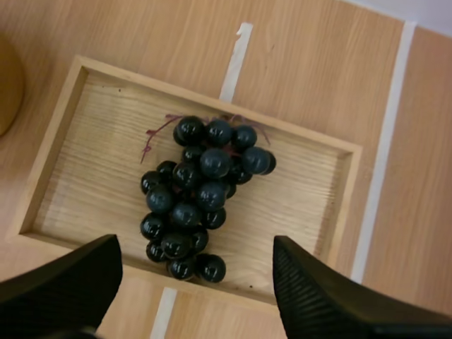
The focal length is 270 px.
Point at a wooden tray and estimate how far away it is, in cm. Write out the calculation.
Position in the image: (83, 195)
Edges: (41, 146), (340, 241)
Size in pixels = √((340 - 41)² + (241 - 146)²) = 314 px
True size ≈ 26.0 cm
Distance = focal length · true size / size in pixels = 270 · 26.0 / 314 = 22.4 cm
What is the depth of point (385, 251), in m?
0.261
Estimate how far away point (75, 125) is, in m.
0.237
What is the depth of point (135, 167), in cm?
23.8
